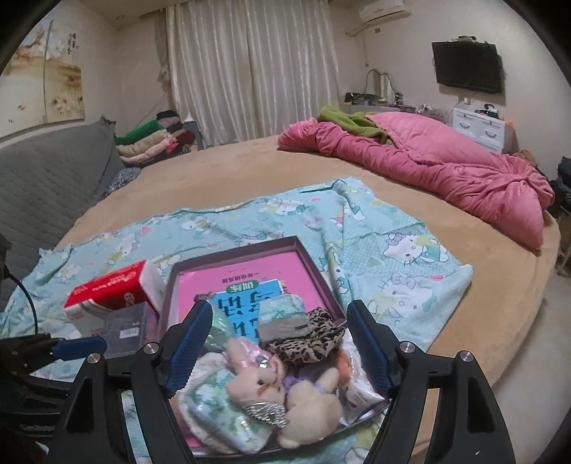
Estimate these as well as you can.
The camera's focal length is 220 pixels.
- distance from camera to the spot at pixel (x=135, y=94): 178.5 cm
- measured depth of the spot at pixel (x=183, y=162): 129.2 cm
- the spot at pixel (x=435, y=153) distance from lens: 54.7 cm
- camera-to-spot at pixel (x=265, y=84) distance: 223.9 cm
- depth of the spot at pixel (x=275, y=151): 110.8 cm
